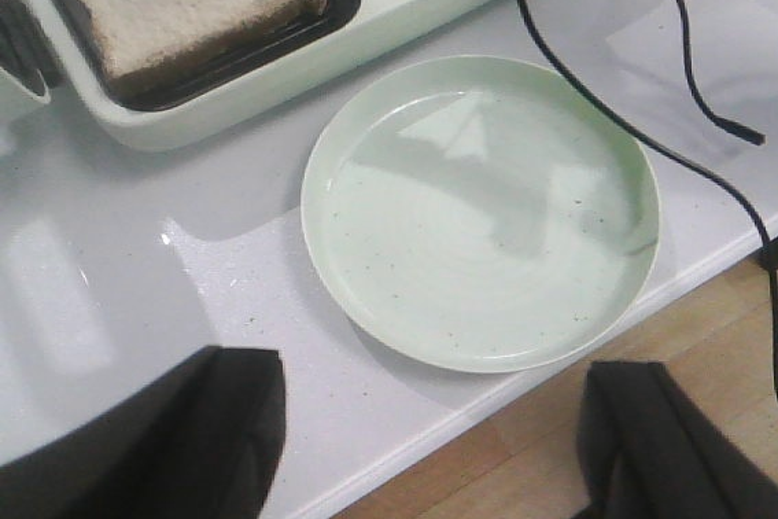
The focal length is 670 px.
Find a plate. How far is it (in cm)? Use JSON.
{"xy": [480, 214], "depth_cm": 36.0}
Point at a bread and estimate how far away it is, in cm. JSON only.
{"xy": [166, 8], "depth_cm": 32.3}
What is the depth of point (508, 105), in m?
0.390
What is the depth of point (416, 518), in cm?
102.8
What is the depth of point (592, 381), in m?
0.105
